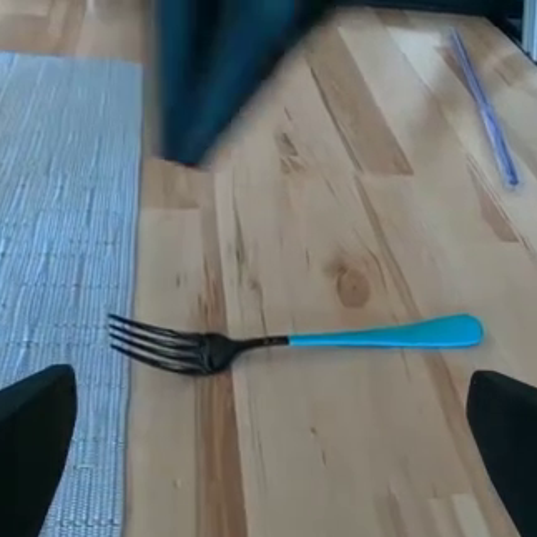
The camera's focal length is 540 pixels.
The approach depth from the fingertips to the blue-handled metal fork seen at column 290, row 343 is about 12.5 centimeters.
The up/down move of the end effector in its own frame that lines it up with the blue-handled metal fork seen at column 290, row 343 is 4.3 centimeters down.
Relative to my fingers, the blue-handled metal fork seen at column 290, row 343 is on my right.
